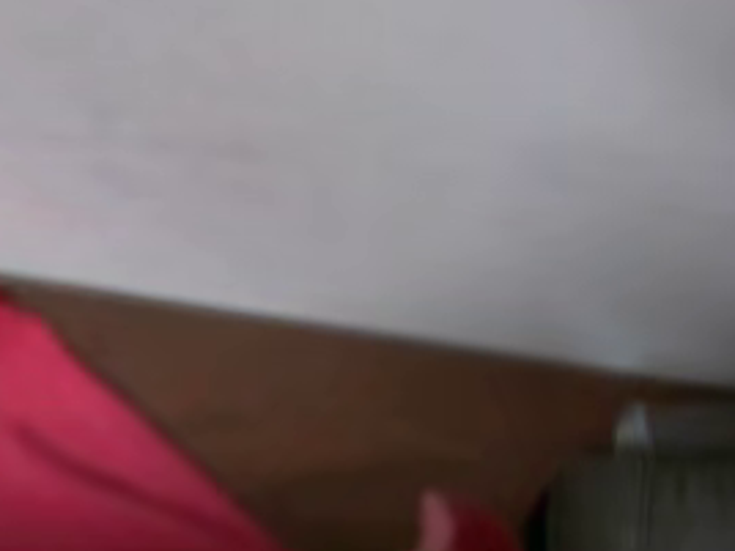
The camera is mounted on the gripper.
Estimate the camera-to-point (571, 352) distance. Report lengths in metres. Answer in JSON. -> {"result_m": 0.466}
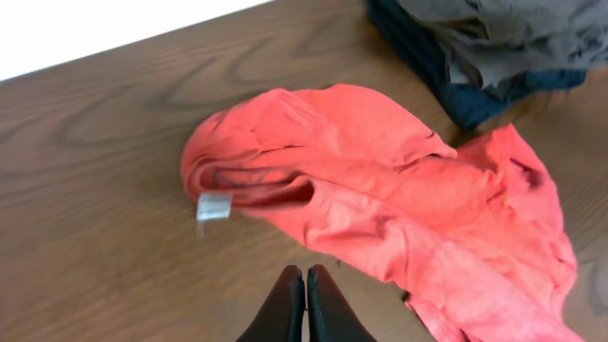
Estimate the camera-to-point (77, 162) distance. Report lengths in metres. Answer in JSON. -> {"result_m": 0.328}
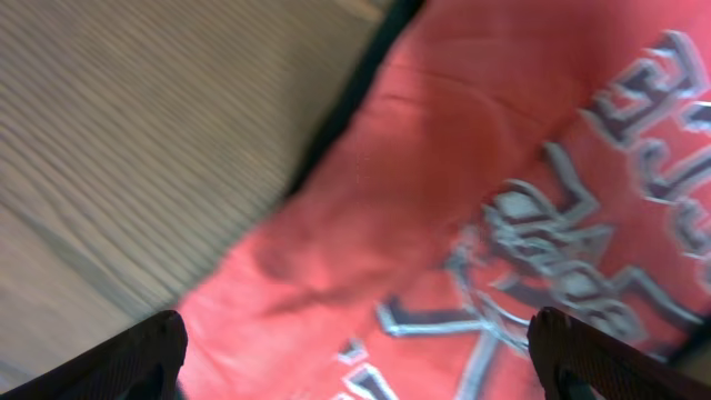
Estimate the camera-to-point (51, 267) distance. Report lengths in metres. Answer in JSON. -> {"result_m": 0.184}
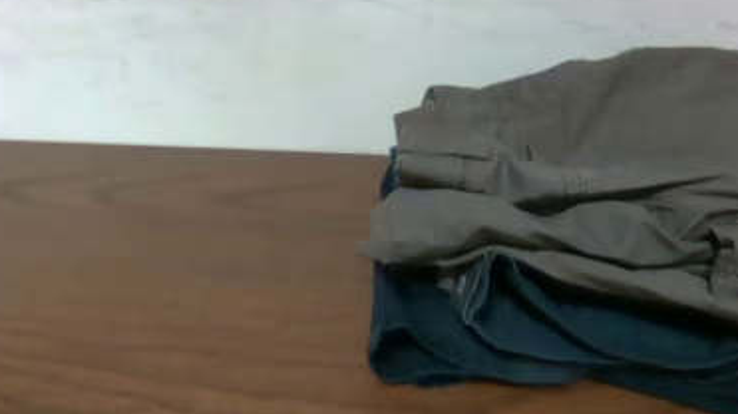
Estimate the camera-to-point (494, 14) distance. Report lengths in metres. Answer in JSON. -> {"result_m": 0.559}
